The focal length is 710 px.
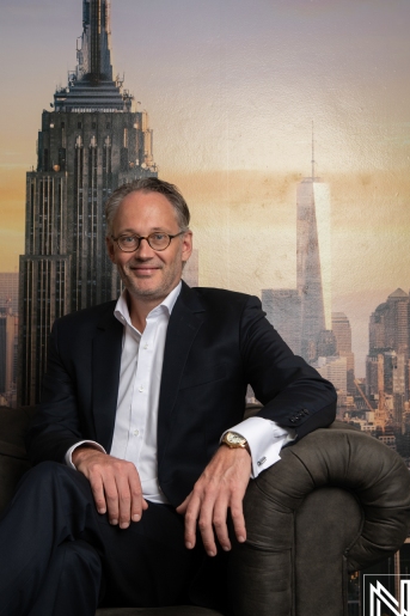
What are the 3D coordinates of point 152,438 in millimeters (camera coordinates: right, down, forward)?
(-152, 375, 2053)

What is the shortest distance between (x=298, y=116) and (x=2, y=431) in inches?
66.4

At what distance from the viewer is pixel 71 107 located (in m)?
2.97

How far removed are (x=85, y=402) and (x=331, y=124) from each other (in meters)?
1.55

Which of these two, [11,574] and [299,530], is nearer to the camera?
[11,574]

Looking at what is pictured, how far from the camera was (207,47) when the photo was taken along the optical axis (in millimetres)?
2925

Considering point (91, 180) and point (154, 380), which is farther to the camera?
point (91, 180)

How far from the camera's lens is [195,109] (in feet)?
9.57

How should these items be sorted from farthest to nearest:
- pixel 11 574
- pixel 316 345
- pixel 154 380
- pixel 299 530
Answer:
1. pixel 316 345
2. pixel 154 380
3. pixel 299 530
4. pixel 11 574

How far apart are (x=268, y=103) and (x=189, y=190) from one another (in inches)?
18.9

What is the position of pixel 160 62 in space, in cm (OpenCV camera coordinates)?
(-18, -102, 293)

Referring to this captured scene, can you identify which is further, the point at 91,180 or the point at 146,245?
the point at 91,180

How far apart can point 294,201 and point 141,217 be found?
0.92 metres

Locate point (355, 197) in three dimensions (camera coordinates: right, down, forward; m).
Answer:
(0.61, -0.45, 2.89)

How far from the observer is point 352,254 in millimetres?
2891

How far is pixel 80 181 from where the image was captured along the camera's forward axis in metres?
2.99

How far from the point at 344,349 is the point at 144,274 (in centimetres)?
107

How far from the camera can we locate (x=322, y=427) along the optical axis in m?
1.90

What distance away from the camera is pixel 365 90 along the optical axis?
2893mm

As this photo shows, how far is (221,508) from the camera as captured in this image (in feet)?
5.40

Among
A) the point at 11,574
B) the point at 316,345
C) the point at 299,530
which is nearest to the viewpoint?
the point at 11,574

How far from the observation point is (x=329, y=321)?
2889mm

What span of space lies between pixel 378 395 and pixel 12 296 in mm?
1552
